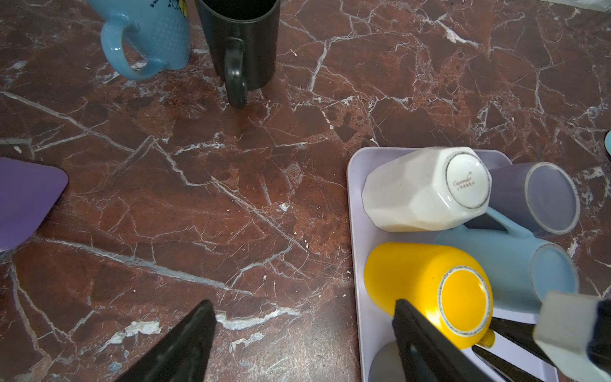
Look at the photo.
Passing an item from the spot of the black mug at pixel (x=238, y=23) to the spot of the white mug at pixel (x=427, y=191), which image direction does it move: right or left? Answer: right
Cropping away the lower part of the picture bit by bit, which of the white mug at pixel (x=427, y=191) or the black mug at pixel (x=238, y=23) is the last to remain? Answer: the black mug
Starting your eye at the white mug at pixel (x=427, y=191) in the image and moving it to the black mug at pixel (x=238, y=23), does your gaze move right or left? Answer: left
